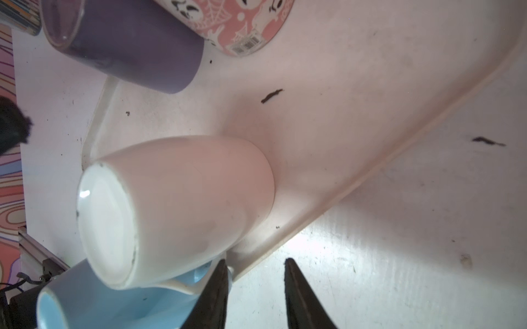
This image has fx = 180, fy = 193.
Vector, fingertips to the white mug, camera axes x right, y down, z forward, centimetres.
(-3.4, -3.7, -1.1)
